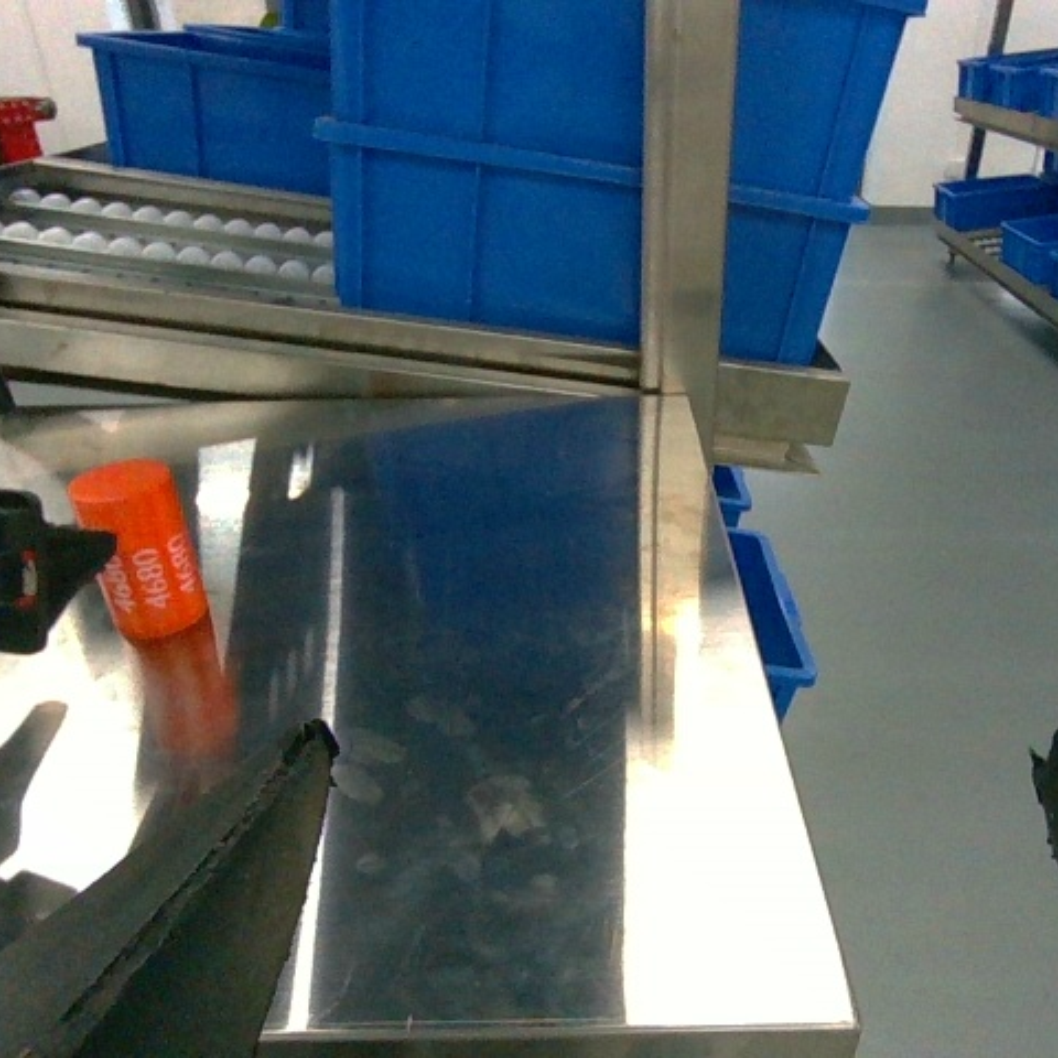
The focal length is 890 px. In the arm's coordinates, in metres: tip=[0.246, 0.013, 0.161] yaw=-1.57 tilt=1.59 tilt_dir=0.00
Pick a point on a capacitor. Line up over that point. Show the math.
Capacitor: pixel (148, 554)
Where the gripper would land: below the picture
Offset right in the picture: about -0.239 m
Offset up in the picture: about 0.302 m
Picture right, in the arm's axes = (cos(yaw), sin(yaw)) = (cos(-1.57), sin(-1.57)) = (0.001, -1.000)
Picture up, in the arm's axes = (-sin(yaw), cos(yaw)) = (1.000, 0.001)
Move = offset right * picture right + offset up * picture up = -0.239 * (0.001, -1.000) + 0.302 * (1.000, 0.001) = (0.302, 0.239) m
New position = tip + move = (0.246, 0.013) + (0.302, 0.239) = (0.548, 0.252) m
Distance to move = sqrt(0.302^2 + 0.239^2) = 0.385 m
Already lined up (within 0.02 m)? 0.385 >= 0.02, so no
